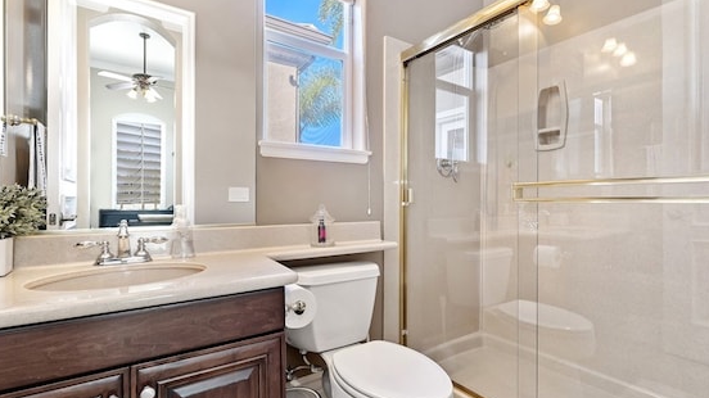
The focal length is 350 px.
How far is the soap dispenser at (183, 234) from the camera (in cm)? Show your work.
Opposite edges: (176, 204), (183, 258)
Real span ≈ 20.7 cm
Span in the image = √((183 - 176)² + (258 - 204)²) = 54 px
Depth = focal length × real span / span in the image = 350 × 20.7 / 54 = 134.2 cm
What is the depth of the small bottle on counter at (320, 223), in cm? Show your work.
Opposite edges: (322, 204), (322, 246)
Real span ≈ 20.0 cm
Span in the image = 246 - 204 = 42 px
Depth = focal length × real span / span in the image = 350 × 20.0 / 42 = 166.7 cm
